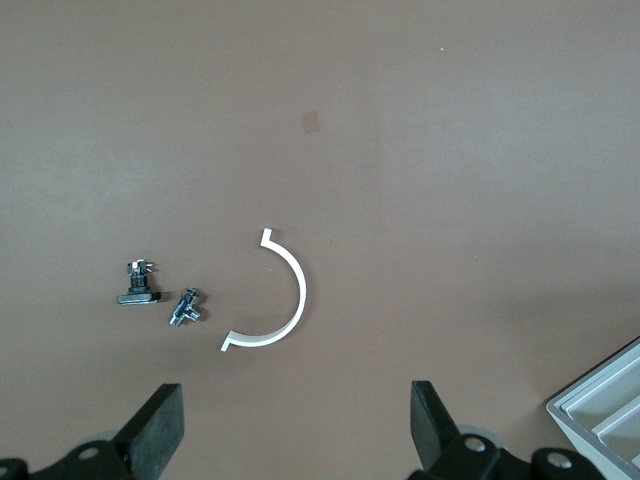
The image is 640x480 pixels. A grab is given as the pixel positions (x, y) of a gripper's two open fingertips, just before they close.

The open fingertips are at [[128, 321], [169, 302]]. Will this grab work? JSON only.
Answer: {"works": false, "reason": "misses"}

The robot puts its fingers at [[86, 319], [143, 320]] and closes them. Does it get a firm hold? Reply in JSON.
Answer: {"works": false, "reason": "misses"}

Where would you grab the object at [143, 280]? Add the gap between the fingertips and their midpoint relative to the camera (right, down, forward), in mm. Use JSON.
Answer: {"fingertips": [[114, 302], [164, 282]], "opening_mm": 84, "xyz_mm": [-275, 72, 577]}

